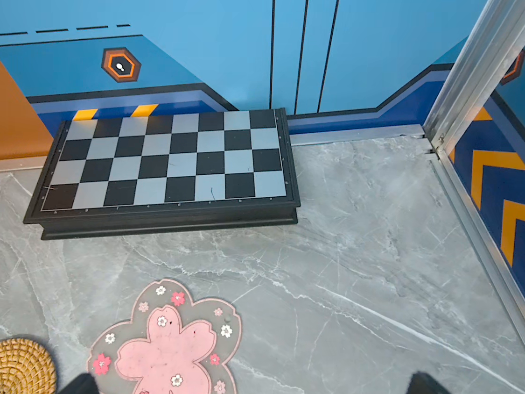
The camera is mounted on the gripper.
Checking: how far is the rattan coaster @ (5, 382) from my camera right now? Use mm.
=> 300 mm
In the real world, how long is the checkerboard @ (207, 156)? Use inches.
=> 11.6 in
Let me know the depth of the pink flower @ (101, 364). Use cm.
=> 31.0 cm
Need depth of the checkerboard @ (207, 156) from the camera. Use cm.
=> 40.1 cm
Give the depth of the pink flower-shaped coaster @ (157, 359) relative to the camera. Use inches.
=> 12.3 in
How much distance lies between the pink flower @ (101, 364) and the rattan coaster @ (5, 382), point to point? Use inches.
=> 3.5 in
